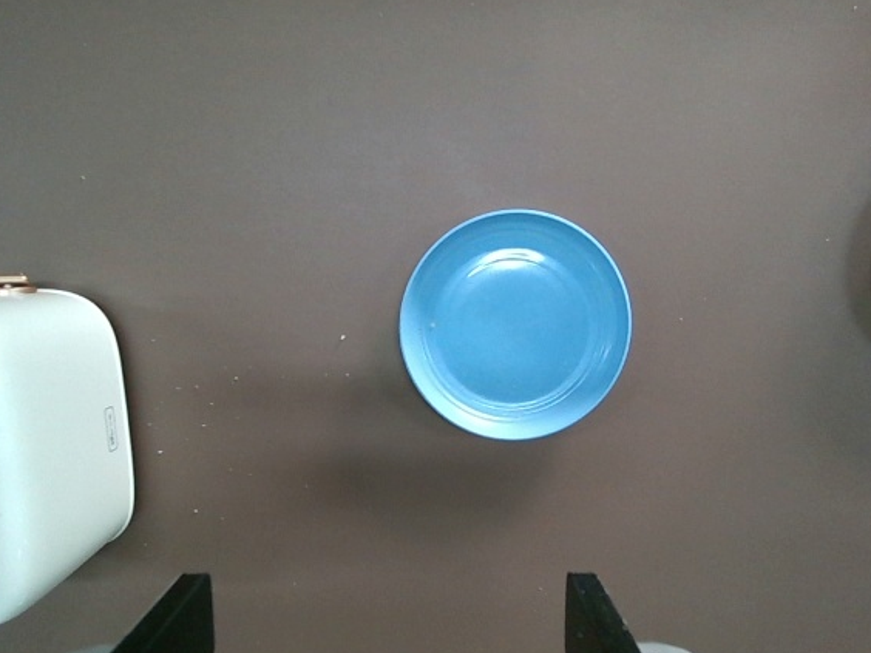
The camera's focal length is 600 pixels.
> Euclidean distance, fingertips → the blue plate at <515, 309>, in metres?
0.386 meters
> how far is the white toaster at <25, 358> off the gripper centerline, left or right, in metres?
0.261 meters left
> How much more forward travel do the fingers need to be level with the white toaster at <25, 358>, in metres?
0.238 meters
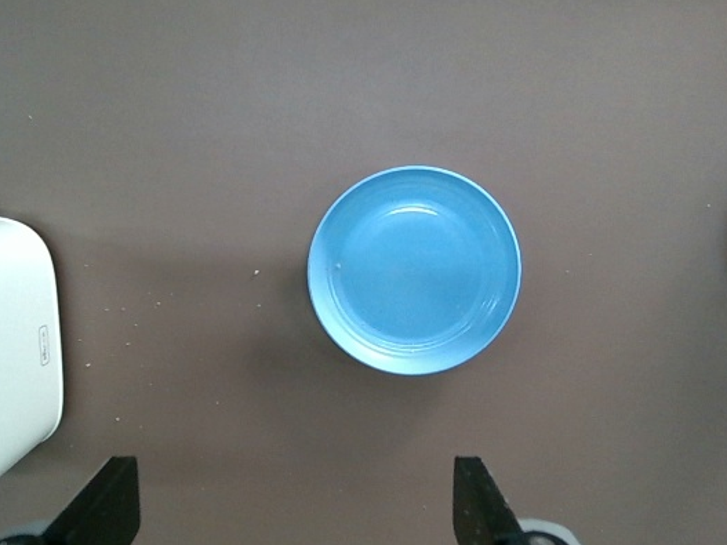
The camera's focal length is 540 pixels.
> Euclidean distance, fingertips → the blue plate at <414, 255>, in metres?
0.368 meters
